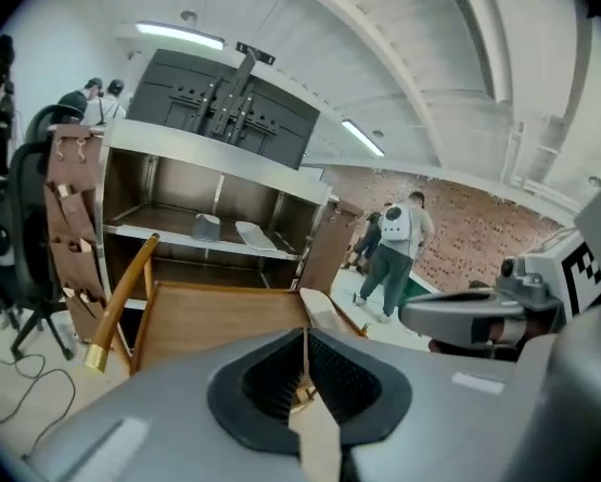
> I want to know how far the white slipper near x=317, y=305 is from the camera. Tell me briefly.
Depth: 1.8 feet.
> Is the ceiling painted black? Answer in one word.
No
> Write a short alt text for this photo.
A gripper's view of a metal-framed shelf and a wooden tray-like surface in a bright room with people in the background.
> camera to the spot at x=204, y=264 distance pls
Tell me briefly.
Roughly 3.1 feet from the viewpoint.
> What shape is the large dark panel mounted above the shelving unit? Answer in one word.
Rectangular
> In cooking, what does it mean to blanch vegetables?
Boil briefly, then cool in ice water
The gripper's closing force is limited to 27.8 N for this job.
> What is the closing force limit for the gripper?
The gripper's closing force is limited to 27.8 N.
